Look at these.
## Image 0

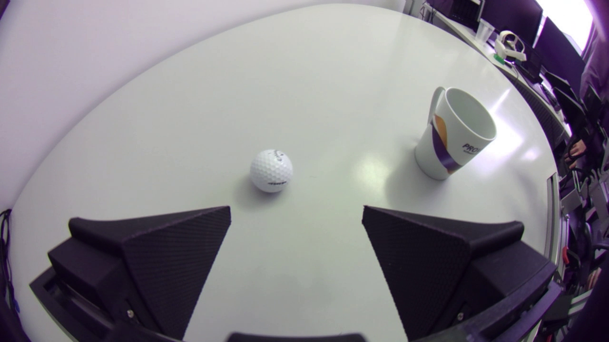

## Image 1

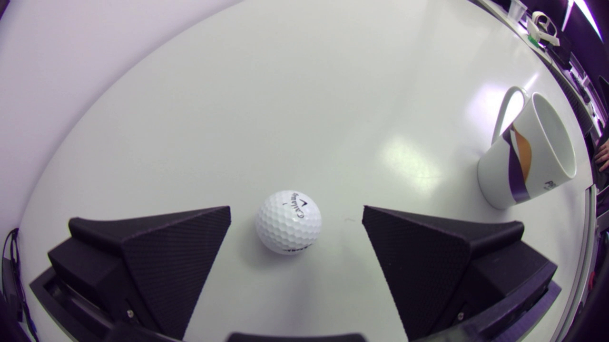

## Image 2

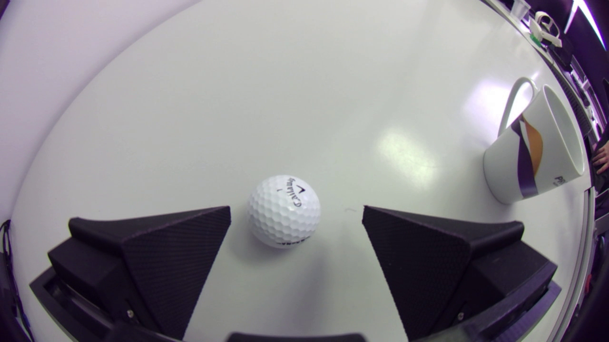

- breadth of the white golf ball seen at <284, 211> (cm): 4.0
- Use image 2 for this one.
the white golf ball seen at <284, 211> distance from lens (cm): 10.6
